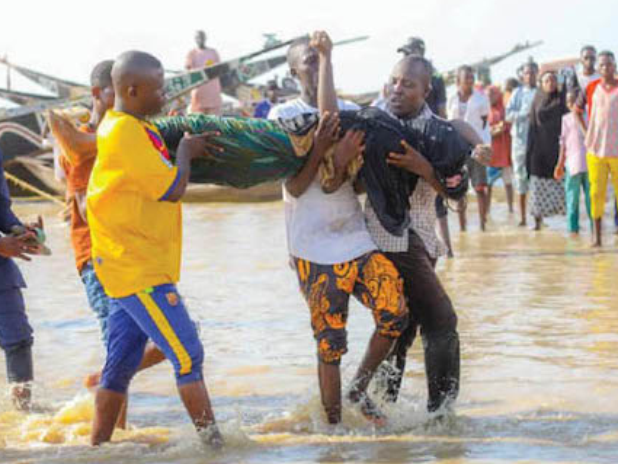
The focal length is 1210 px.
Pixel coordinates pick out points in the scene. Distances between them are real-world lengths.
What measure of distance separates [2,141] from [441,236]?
11570 mm

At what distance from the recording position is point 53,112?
5198mm

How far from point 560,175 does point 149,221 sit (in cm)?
951

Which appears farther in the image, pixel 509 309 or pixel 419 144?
pixel 509 309

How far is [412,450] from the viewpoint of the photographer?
5055mm

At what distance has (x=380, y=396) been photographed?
573 centimetres

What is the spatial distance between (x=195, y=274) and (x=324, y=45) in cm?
655

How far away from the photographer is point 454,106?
1379cm

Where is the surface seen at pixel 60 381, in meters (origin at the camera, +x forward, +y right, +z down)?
(6.91, -1.43, 0.86)

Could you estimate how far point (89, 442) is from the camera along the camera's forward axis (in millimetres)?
5234

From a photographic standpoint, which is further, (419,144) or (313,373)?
(313,373)

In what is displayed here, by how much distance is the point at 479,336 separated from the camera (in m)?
7.72

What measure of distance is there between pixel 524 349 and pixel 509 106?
8358mm

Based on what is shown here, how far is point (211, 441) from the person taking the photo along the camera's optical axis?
16.5 ft

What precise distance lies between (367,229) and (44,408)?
2013 mm

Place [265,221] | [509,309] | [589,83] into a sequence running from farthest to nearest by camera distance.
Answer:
[265,221]
[589,83]
[509,309]

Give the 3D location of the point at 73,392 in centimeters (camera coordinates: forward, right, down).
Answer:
(666, -130, 88)

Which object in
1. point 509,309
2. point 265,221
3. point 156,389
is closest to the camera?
point 156,389

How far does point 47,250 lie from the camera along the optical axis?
5.79 m

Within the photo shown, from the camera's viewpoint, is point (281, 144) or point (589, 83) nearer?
point (281, 144)

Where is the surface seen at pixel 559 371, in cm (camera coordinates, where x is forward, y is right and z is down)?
(655, 135, 75)

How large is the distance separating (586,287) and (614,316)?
4.64ft

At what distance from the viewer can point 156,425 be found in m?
5.83
